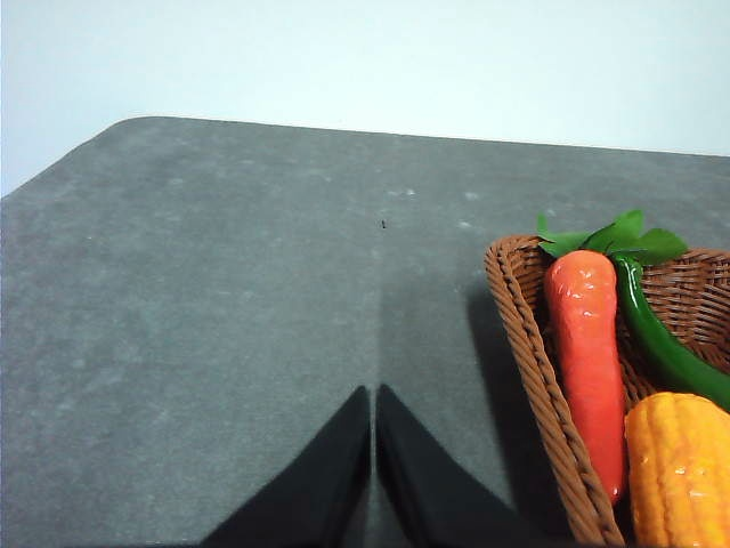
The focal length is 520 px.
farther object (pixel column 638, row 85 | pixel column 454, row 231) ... pixel column 638, row 85
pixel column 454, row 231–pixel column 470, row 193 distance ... 0.101 m
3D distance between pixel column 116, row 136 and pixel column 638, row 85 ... 0.682 m
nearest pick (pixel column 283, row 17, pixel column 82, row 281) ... pixel column 82, row 281
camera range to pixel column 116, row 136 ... 0.650 m
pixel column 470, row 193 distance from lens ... 0.574 m
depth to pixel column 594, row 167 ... 0.682 m
